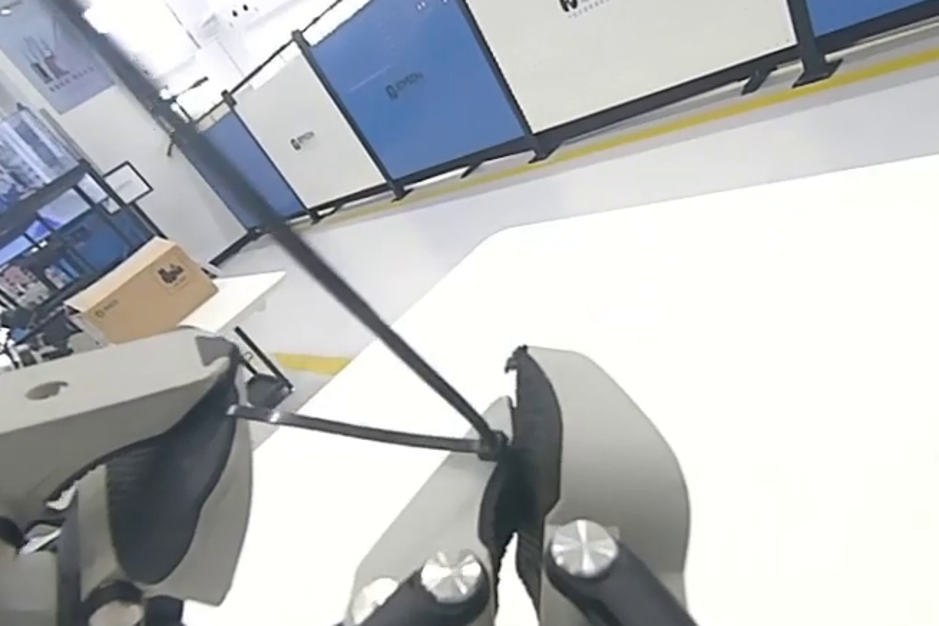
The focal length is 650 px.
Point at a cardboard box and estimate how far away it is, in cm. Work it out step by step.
Pixel: (154, 290)
Edge pixels: (98, 330), (193, 262)
Size in pixels = √((193 − 98)² + (330 − 262)²) = 117 px
Real size ≈ 24.9 cm
Distance from the camera = focal length × real size ÷ size in pixels = 650 × 24.9 ÷ 117 = 138.3 cm
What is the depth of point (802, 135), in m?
1.871
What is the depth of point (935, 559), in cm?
23.6
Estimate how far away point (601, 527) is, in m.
0.088
